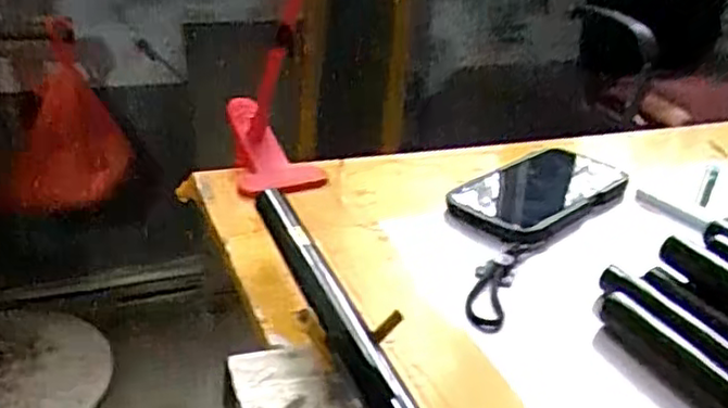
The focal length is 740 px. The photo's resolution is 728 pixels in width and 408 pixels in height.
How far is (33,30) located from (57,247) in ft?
1.40

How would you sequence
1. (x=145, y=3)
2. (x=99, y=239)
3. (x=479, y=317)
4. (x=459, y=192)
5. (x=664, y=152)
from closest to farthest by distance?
(x=479, y=317) → (x=459, y=192) → (x=664, y=152) → (x=145, y=3) → (x=99, y=239)

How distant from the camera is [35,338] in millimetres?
1291

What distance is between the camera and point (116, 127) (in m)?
1.45

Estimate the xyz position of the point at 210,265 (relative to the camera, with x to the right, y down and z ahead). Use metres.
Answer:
(-0.315, 0.126, 1.518)

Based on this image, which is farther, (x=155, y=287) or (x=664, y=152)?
(x=155, y=287)

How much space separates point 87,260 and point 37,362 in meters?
0.27

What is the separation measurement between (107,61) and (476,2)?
864 mm

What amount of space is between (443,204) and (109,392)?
3.256 ft

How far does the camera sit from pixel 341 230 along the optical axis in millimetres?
522

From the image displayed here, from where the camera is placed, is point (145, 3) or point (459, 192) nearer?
point (459, 192)

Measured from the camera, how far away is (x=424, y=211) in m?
0.56

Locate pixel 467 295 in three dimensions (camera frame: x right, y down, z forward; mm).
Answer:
(64, 57, 459)

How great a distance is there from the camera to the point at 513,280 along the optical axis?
1.571 feet

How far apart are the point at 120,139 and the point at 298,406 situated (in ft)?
3.95

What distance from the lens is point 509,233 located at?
524mm

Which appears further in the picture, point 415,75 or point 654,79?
point 415,75

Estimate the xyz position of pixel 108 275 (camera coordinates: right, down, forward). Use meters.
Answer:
(-0.521, 0.145, 1.508)

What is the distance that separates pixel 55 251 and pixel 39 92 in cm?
30.9

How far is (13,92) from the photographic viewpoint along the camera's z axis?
1.36 m

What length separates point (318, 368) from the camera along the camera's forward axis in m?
0.38

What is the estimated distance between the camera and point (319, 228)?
1.696 feet

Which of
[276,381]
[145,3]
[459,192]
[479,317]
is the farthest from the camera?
[145,3]
